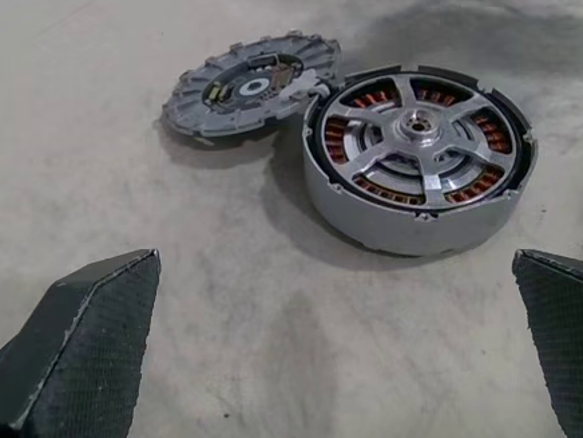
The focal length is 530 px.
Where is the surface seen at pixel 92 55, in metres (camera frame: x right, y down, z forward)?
(-0.114, -0.094, 0.300)

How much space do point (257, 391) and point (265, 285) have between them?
4.1 centimetres

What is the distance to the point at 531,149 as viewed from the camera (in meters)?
0.199

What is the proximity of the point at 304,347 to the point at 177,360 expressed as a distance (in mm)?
43

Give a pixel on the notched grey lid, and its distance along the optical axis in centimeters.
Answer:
(242, 87), 25.3 centimeters

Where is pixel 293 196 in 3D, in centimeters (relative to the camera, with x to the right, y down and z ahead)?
(0.1, -0.9, 22.1)

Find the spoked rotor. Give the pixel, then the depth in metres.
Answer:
(417, 135), 0.202 metres

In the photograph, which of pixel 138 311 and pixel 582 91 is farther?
pixel 582 91

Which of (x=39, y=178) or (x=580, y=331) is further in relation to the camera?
(x=39, y=178)

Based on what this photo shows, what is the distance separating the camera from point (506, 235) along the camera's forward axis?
202 mm

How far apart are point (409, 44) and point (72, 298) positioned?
262 mm

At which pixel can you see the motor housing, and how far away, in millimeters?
(420, 200), 189 millimeters

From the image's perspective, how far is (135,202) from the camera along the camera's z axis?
22.5cm

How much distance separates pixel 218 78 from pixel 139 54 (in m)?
0.067

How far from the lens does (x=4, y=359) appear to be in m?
0.064

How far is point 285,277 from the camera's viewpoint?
0.642 feet

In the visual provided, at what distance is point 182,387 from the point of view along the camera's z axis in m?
0.170

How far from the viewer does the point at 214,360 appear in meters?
0.175

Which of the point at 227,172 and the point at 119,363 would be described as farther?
the point at 227,172

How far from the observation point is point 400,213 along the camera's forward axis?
180 millimetres
